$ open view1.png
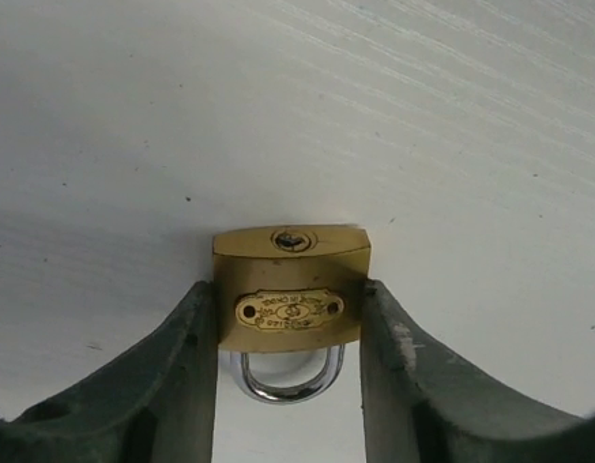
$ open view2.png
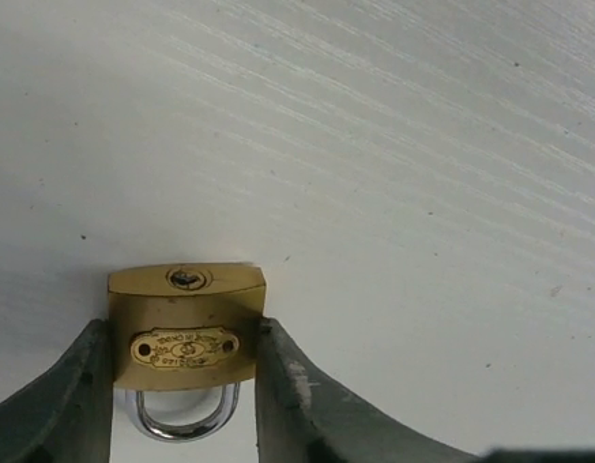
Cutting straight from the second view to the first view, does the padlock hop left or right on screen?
right
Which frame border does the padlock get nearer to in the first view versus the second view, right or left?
right
